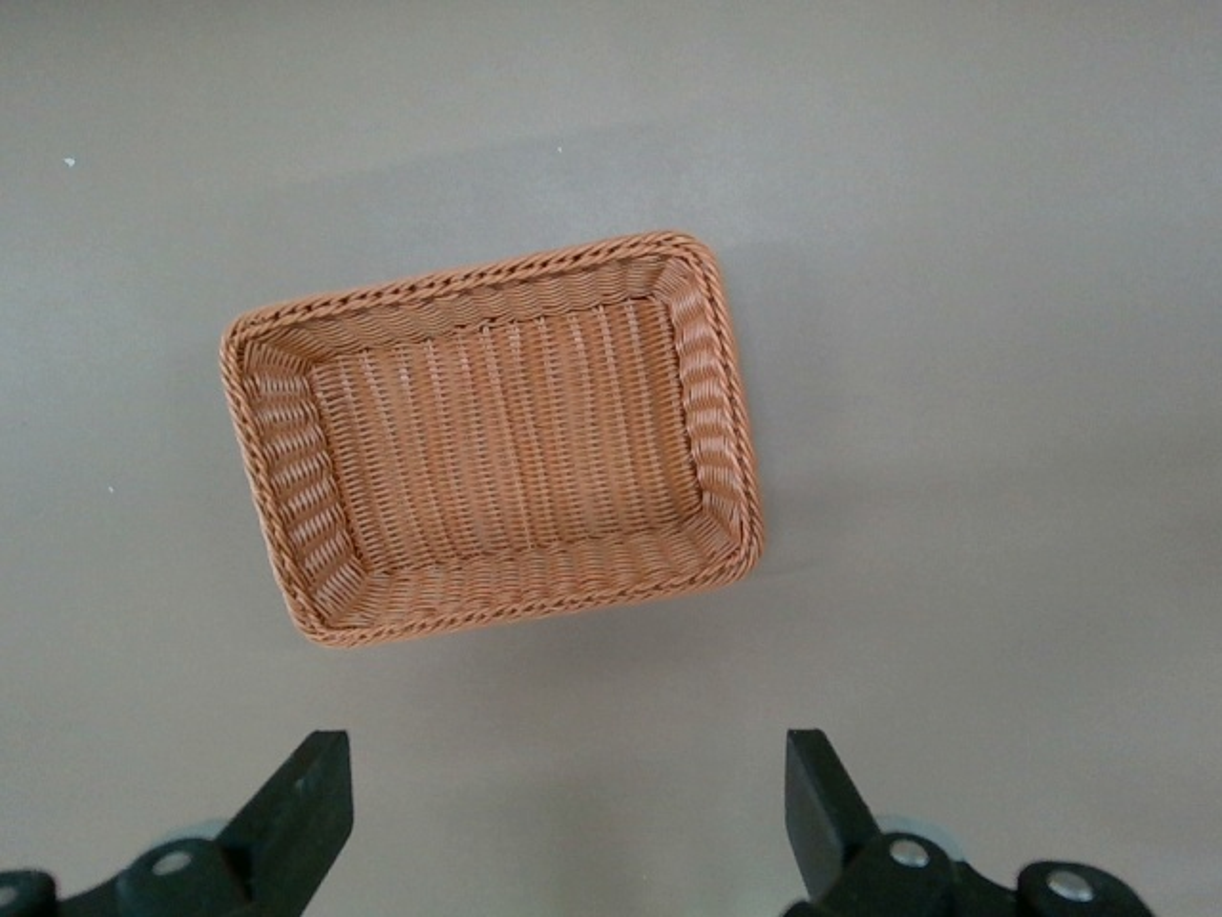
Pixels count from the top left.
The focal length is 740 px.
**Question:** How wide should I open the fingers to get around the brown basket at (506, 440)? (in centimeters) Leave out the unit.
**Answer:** 24.2

